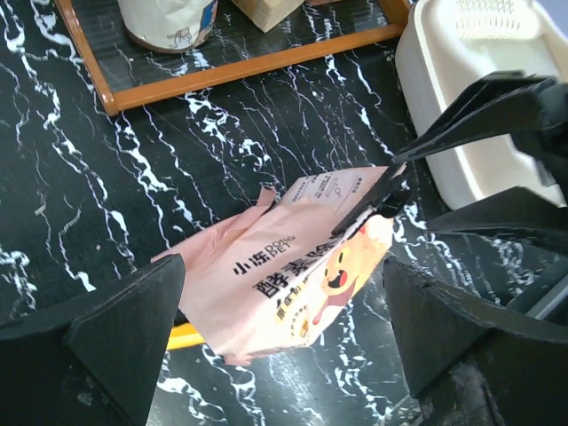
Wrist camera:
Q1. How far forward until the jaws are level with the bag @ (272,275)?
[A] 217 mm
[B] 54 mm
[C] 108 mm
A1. [B] 54 mm

